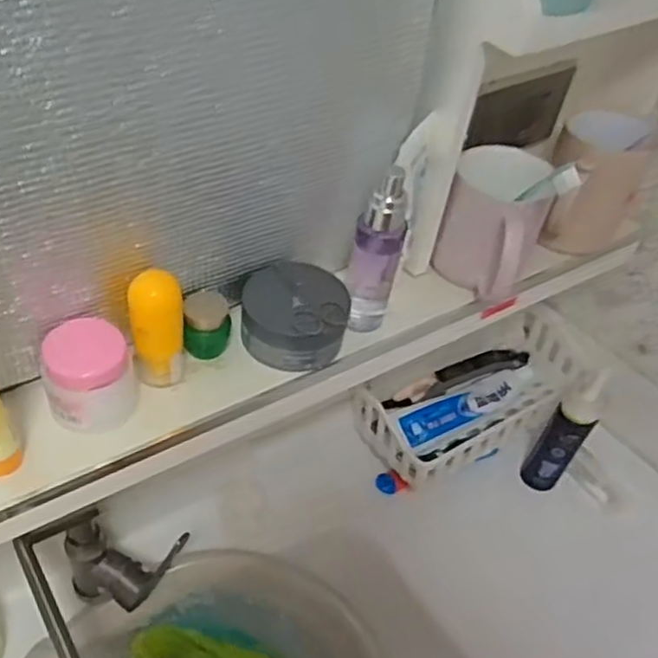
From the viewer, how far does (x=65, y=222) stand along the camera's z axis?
0.416m

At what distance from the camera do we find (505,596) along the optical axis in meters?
0.733

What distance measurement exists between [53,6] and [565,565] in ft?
2.345

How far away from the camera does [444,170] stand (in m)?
0.575

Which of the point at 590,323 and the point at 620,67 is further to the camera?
the point at 590,323

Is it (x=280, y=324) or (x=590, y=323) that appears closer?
(x=280, y=324)

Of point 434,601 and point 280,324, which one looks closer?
point 280,324

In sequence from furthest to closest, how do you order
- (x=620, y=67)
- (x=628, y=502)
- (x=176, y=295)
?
(x=628, y=502), (x=620, y=67), (x=176, y=295)

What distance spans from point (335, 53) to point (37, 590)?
1.498 feet

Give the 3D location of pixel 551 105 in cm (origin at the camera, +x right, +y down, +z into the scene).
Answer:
(19.3, -19.4, 69.6)

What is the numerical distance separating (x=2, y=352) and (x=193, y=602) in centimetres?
33.7

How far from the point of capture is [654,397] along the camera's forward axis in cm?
81.9

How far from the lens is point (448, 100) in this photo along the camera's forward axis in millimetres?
540

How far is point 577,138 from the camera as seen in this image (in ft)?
2.085

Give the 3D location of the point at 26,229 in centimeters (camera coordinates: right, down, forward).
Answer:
(-18.1, -5.8, 40.0)

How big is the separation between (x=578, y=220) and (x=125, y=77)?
1.391ft

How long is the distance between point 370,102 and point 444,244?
0.455 ft

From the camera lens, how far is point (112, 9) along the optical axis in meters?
0.372

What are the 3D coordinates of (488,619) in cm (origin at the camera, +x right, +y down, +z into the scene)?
(16.1, 30.2, 70.5)

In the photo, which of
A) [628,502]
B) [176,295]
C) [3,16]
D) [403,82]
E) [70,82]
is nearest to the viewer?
[3,16]

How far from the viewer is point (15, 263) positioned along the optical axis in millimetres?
409

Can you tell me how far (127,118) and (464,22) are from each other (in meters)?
0.239

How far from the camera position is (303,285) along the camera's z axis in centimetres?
54.1
